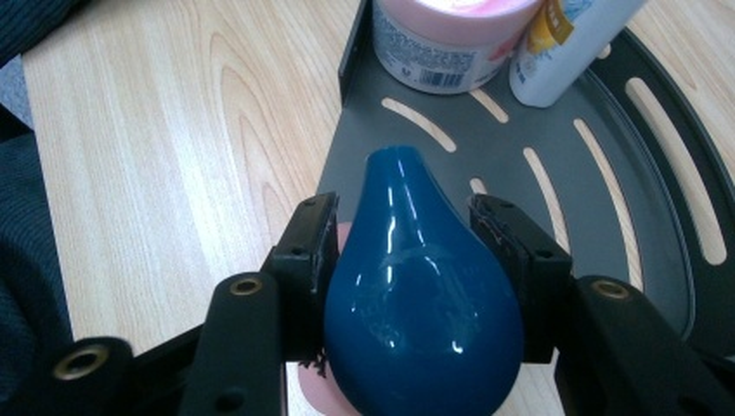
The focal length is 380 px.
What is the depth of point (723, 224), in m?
0.192
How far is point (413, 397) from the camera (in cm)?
6.5
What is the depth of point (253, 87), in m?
0.245
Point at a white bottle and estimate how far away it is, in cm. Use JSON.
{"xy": [574, 26], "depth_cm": 17.6}
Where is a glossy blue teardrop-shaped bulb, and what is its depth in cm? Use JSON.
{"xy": [425, 326], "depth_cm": 6.8}
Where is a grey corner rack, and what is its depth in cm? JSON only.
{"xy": [687, 283], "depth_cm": 21.2}
